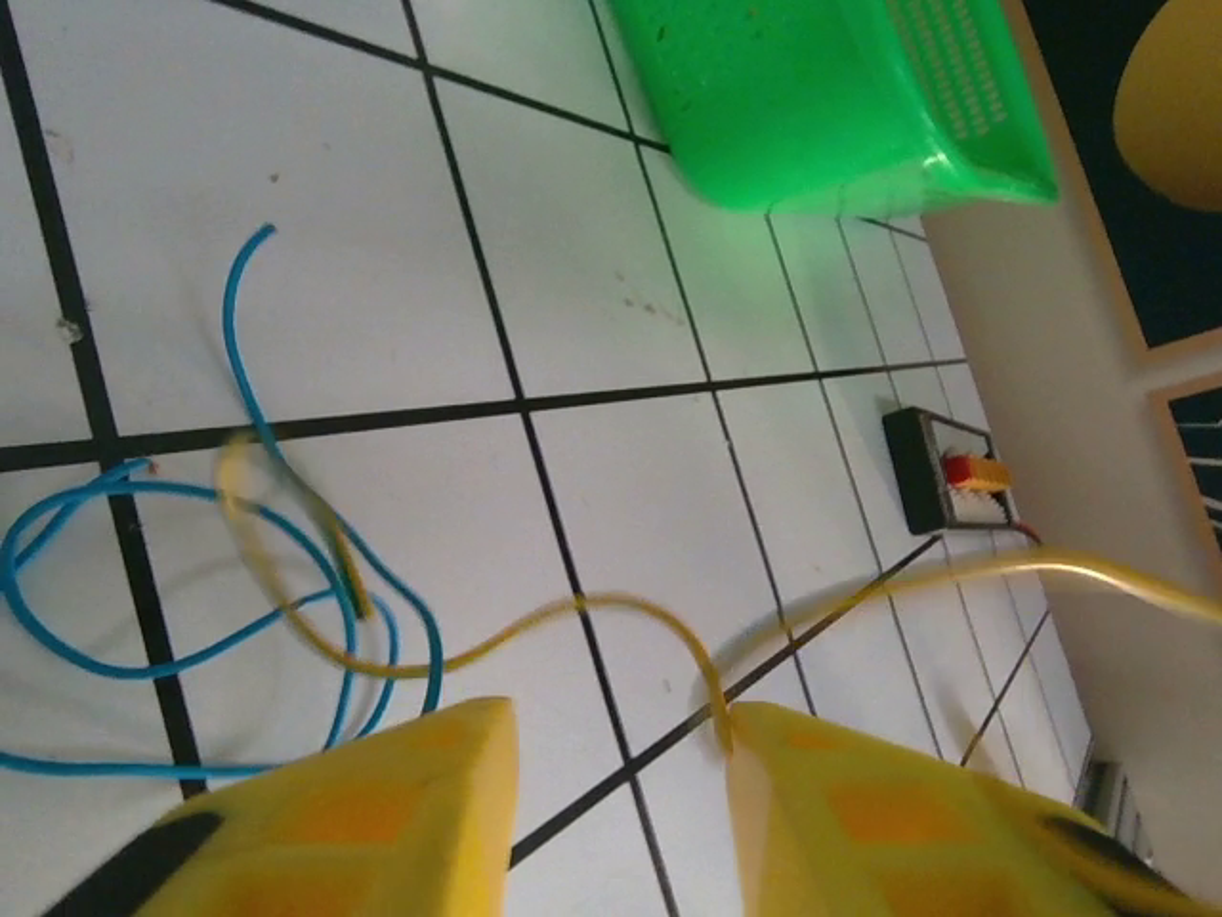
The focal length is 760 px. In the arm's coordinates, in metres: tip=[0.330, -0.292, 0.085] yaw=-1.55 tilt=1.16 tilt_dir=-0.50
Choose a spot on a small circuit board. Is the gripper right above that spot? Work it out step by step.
Small circuit board: pixel (951, 478)
Going straight down, the gripper lands at: (315, 766)
Offset right in the picture ≈ 0.324 m
Offset up in the picture ≈ 0.162 m
Picture right, in the arm's axes = (cos(yaw), sin(yaw)) = (cos(-1.55), sin(-1.55)) = (0.021, -1.000)
Picture up, in the arm's axes = (-sin(yaw), cos(yaw)) = (1.000, 0.021)
Move = offset right · picture right + offset up · picture up = 0.324 · (0.021, -1.000) + 0.162 · (1.000, 0.021) = (0.169, -0.321) m
Target = tip + move = (0.330, -0.292) + (0.169, -0.321) = (0.499, -0.613) m
Length of the move = √(0.169² + (-0.321)²) = 0.363 m
Lined up (within 0.02 m)? 0.363 ≥ 0.02, so no
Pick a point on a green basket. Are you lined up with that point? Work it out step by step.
Green basket: pixel (833, 106)
Going straight down, the gripper lands at: (315, 766)
Offset right in the picture ≈ 0.099 m
Offset up in the picture ≈ 0.203 m
Picture right, in the arm's axes = (cos(yaw), sin(yaw)) = (cos(-1.55), sin(-1.55)) = (0.021, -1.000)
Picture up, in the arm's axes = (-sin(yaw), cos(yaw)) = (1.000, 0.021)
Move = offset right · picture right + offset up · picture up = 0.099 · (0.021, -1.000) + 0.203 · (1.000, 0.021) = (0.205, -0.095) m
Target = tip + move = (0.330, -0.292) + (0.205, -0.095) = (0.535, -0.387) m
Length of the move = √(0.205² + (-0.095)²) = 0.226 m
Lined up (within 0.02 m)? 0.226 ≥ 0.02, so no
